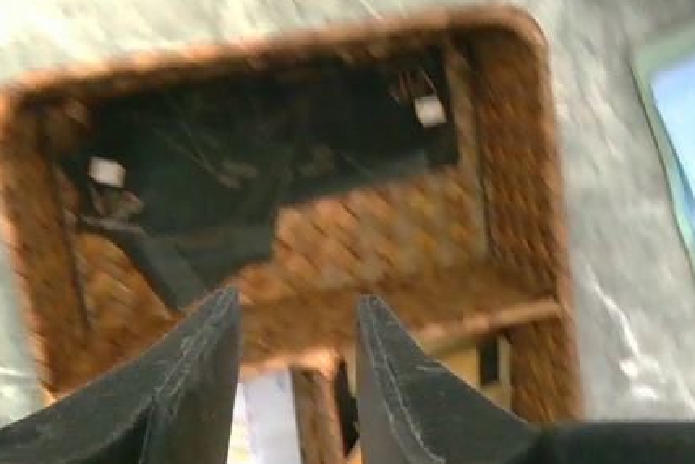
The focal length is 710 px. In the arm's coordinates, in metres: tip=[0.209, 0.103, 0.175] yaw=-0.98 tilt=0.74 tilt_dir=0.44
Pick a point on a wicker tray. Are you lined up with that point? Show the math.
Wicker tray: at (520, 146)
Spot straight below the gripper: (261, 213)
Error right in the image ≈ 0.099 m
Error up in the image ≈ 0.030 m
Image right, in the arm's axes = (cos(yaw), sin(yaw)) = (cos(-0.98), sin(-0.98)) = (0.557, -0.830)
Image up, in the arm's axes = (-sin(yaw), cos(yaw)) = (0.830, 0.557)
Move = error right × image right + error up × image up = 0.099 × (0.557, -0.830) + 0.030 × (0.830, 0.557) = (0.080, -0.065) m
New position = tip + move = (0.209, 0.103) + (0.080, -0.065) = (0.289, 0.038) m
Distance to move = √(0.080² + (-0.065)²) = 0.103 m
Lined up (within 0.02 m)? 0.103 ≥ 0.02, so no
